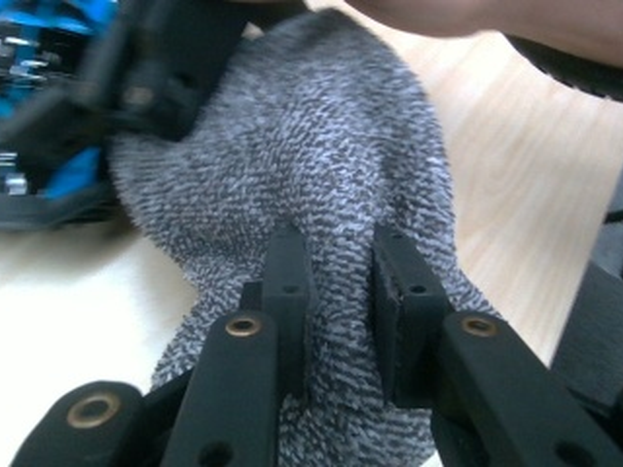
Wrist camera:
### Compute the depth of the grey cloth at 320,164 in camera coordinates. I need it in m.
0.097m

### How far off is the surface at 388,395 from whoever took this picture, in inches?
3.1in

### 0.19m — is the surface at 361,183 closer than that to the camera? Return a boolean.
true

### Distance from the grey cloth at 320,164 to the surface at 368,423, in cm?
5.5cm

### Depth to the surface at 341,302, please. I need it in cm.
8.7cm

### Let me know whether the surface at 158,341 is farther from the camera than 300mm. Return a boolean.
false

